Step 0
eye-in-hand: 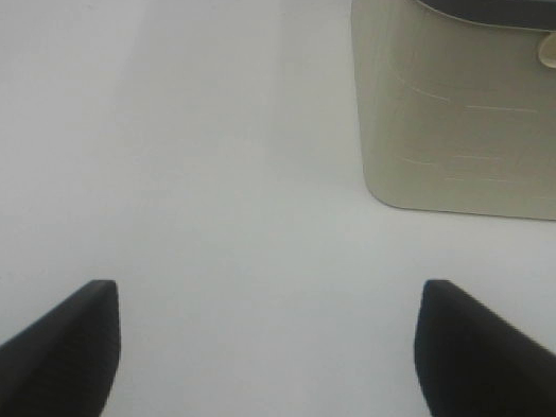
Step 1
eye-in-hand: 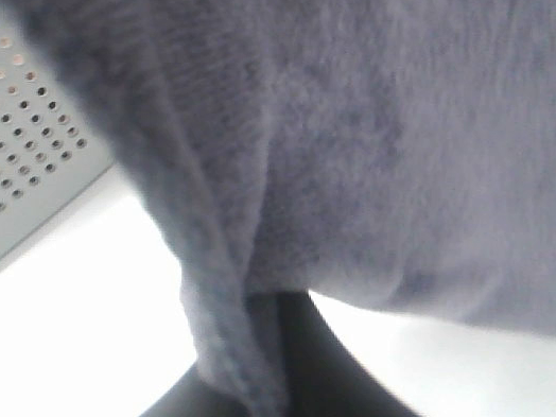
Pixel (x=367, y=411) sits 7.1 cm from the camera.
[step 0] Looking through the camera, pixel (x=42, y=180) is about 44.6 cm away.
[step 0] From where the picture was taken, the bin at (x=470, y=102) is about 34.9 cm away.
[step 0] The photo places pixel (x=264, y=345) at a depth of 37.6 cm.
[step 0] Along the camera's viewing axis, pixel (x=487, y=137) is 37.5 cm out.
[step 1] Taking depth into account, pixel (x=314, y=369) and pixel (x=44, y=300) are 20.6 cm apart.
